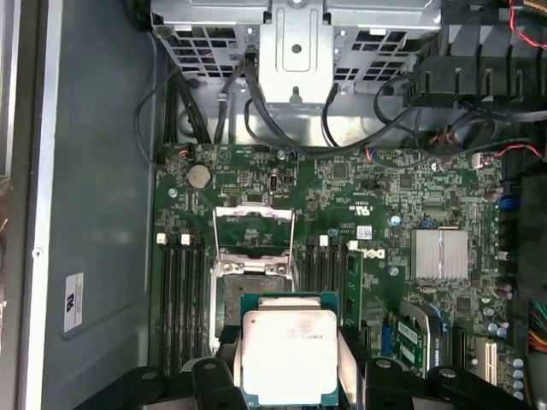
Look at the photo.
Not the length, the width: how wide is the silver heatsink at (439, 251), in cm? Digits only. 4.6
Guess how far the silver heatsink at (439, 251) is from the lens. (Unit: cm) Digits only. 28.3
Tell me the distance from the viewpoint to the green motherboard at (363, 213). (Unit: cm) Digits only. 29.6
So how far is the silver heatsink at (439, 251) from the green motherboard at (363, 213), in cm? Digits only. 7.0
